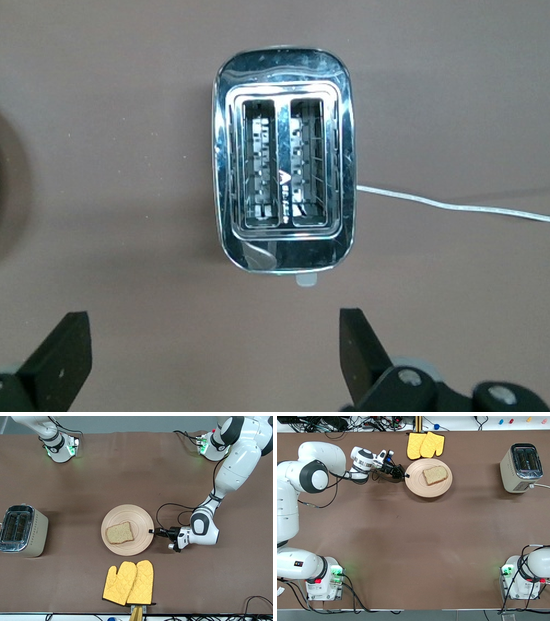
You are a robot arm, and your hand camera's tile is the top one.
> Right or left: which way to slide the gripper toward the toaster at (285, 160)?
right
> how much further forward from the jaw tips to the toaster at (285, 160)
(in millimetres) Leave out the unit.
304
